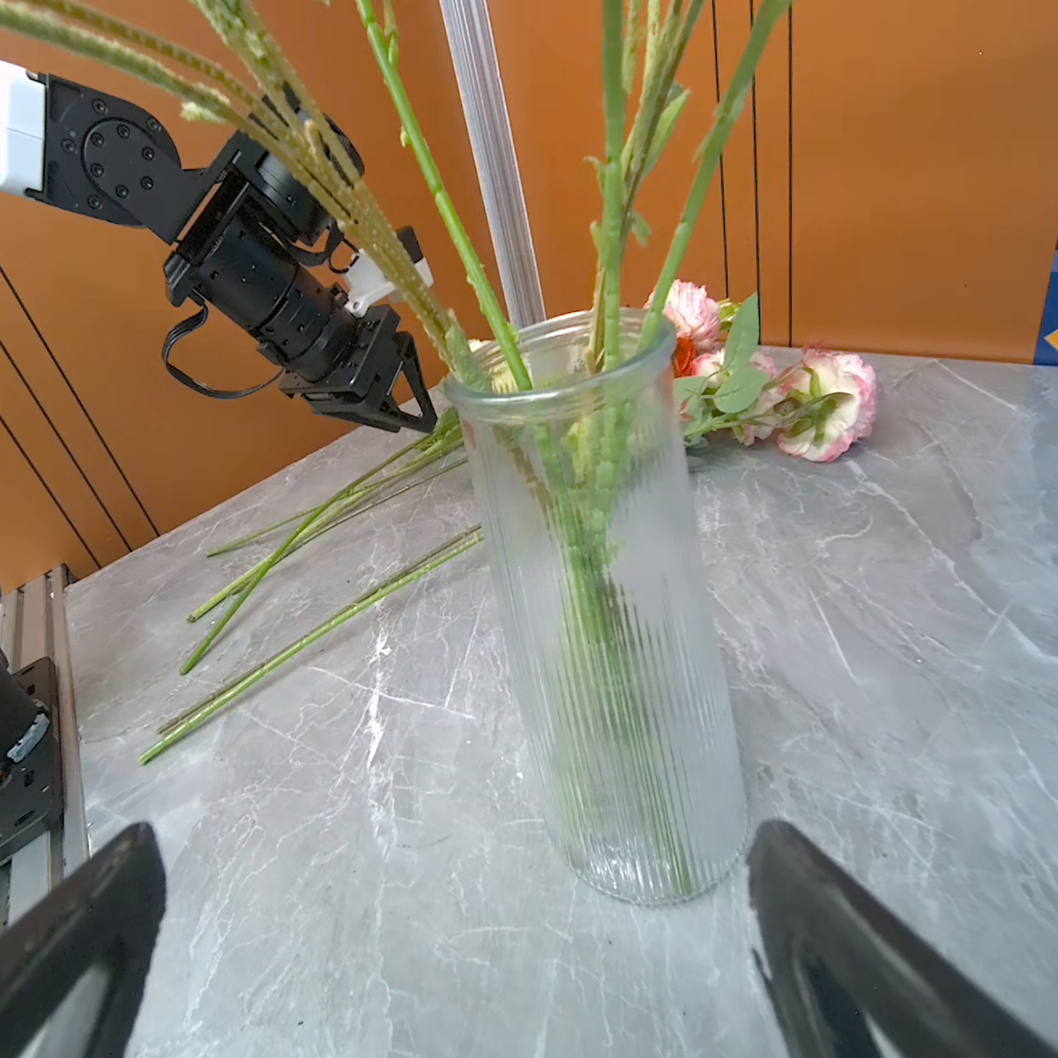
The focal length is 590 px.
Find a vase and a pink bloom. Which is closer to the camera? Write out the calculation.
Vase: at (577, 457), depth ≈ 16.0 cm
Pink bloom: at (689, 306), depth ≈ 50.6 cm
Depths: 16.0 < 50.6
Closer to the camera: vase
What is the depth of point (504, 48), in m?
0.78
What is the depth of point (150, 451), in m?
0.72
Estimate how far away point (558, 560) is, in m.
0.18
